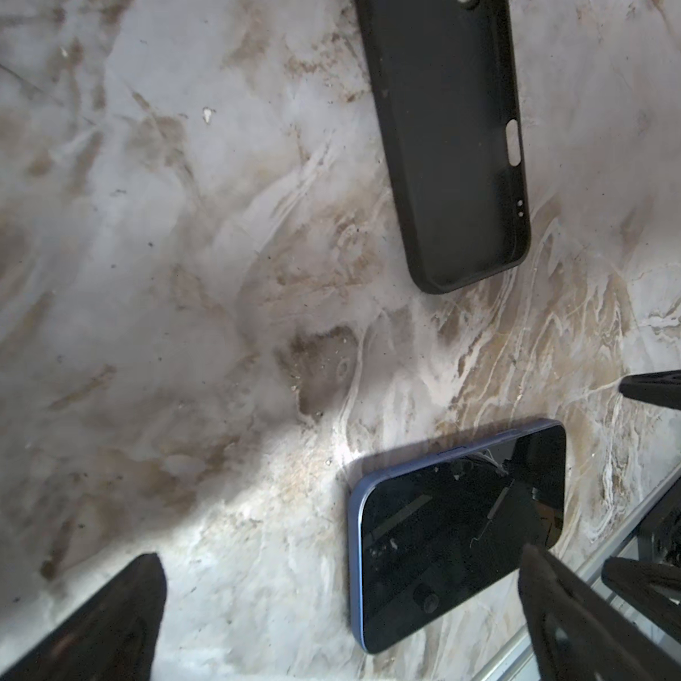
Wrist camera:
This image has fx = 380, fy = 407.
| the black phone case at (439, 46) alignment move from the tool axis | 4.4 centimeters to the right and 12.6 centimeters up. |
| the blue phone distance from lens | 17.4 centimeters. |
| the black phone case distance to camera | 16.3 centimeters. |
